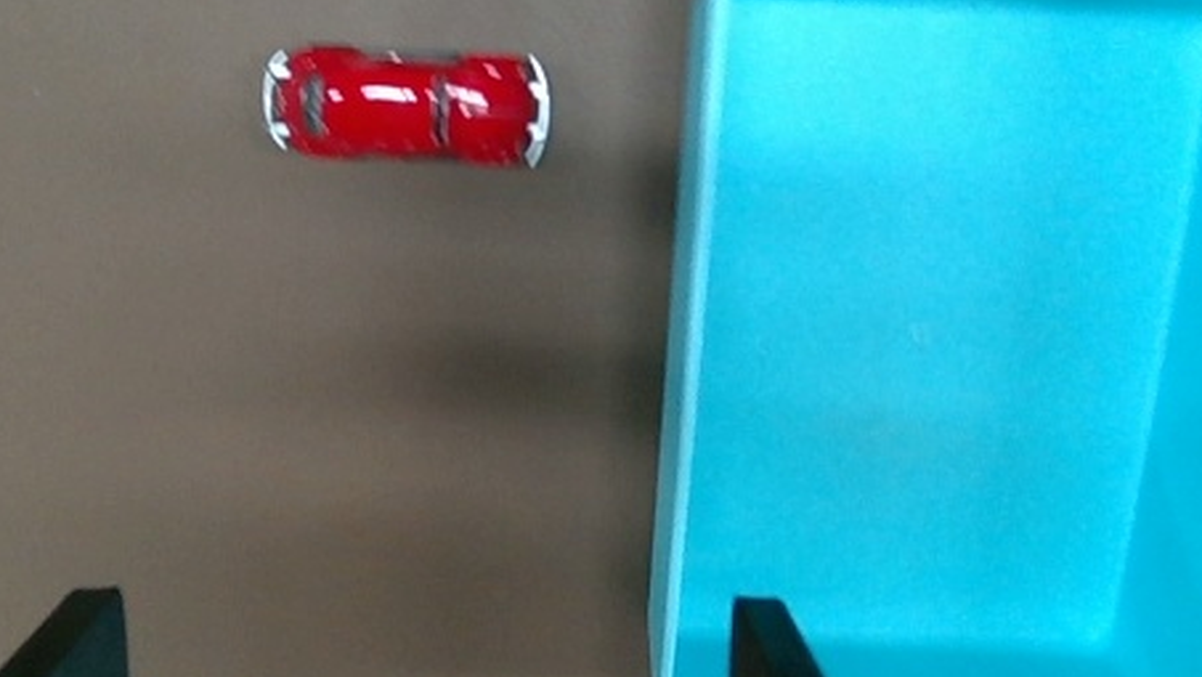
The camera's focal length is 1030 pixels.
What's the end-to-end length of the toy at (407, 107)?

Roughly 4.6in at its longest.

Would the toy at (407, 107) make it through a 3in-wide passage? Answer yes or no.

yes

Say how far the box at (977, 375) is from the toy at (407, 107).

Estimated: 11.0in.

